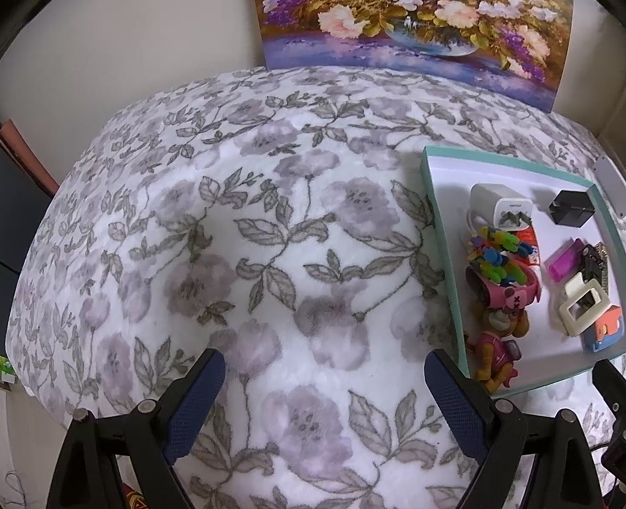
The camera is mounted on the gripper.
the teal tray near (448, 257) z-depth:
17.9 centimeters
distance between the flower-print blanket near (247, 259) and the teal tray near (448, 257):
16.6 centimeters
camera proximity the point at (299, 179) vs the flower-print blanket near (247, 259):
the flower-print blanket near (247, 259)
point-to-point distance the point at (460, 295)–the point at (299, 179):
18.8 centimeters
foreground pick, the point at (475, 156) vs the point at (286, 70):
the point at (475, 156)
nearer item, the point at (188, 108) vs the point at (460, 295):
the point at (460, 295)
